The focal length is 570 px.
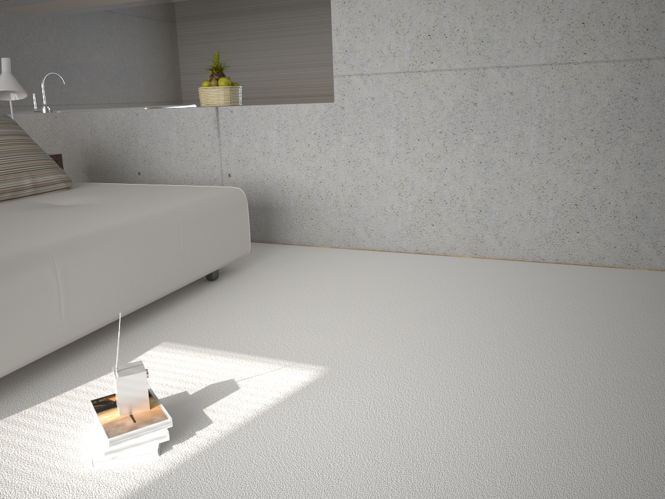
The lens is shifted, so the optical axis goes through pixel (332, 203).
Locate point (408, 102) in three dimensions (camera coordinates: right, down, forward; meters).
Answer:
(0.49, -0.65, 3.69)

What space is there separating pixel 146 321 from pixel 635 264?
2734mm

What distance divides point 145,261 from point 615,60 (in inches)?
107

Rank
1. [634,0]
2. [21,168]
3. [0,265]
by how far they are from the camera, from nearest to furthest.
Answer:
[0,265], [634,0], [21,168]

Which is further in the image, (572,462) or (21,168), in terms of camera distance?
(21,168)

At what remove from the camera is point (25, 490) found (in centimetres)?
159

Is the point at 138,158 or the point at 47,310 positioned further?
the point at 138,158

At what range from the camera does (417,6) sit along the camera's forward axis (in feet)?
11.7

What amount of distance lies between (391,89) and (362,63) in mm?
269

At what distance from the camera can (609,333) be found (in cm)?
246

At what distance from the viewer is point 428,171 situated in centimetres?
372

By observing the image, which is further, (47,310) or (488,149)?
(488,149)

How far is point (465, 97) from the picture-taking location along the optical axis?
3542mm

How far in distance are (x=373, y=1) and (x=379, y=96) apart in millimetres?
596

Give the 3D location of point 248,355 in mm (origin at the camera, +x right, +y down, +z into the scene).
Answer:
(-350, 630, 2388)

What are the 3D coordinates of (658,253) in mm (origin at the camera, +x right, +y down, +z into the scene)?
(1863, 283, 3285)

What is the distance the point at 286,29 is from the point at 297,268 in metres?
5.58

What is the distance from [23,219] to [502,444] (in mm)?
2334

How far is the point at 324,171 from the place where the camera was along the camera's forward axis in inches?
158

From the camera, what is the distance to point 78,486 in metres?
1.60

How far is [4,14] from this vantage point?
6.33 meters

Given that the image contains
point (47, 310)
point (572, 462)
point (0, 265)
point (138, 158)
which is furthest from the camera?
point (138, 158)

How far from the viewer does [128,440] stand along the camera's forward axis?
5.55 feet
